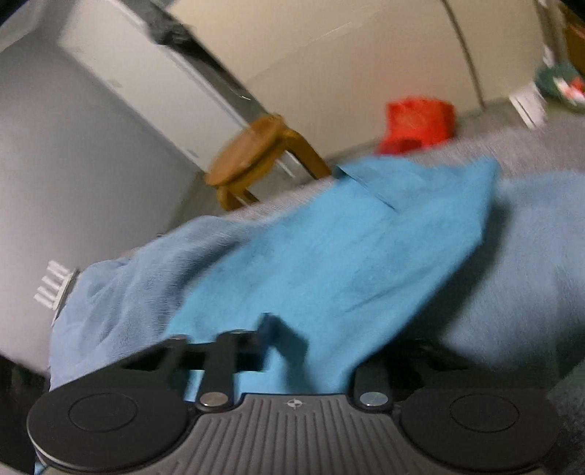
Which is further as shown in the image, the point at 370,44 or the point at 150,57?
the point at 150,57

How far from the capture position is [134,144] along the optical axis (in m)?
1.79

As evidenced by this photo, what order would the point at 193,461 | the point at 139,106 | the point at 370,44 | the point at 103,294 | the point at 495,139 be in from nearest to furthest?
the point at 193,461
the point at 495,139
the point at 103,294
the point at 370,44
the point at 139,106

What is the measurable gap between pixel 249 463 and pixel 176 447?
1.4 cm

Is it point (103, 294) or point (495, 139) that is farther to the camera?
point (103, 294)

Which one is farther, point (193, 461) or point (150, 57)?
point (150, 57)

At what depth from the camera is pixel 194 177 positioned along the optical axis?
7.380ft

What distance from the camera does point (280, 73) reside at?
39.95 inches

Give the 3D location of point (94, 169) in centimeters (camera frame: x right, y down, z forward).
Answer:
(-144.7, -61.6, 149.7)

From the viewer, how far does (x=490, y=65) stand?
68.1 cm

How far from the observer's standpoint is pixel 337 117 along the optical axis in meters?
1.15

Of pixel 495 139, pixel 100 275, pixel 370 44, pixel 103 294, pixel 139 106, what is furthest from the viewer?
pixel 139 106

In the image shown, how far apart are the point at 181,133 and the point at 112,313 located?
2128 mm

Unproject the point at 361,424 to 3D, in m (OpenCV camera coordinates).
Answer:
(0.014, 0.036, 0.048)

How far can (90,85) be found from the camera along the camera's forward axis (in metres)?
1.45

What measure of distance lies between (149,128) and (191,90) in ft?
2.02

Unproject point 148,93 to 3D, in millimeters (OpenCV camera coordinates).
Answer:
(-1159, -1276, 1645)

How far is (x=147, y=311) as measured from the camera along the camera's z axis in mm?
269

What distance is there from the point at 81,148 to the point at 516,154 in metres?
2.26

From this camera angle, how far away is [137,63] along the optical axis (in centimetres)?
140.2

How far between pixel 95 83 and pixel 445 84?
2.52 metres

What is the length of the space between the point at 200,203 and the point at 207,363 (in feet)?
6.91

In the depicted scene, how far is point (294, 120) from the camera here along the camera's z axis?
48.48 inches
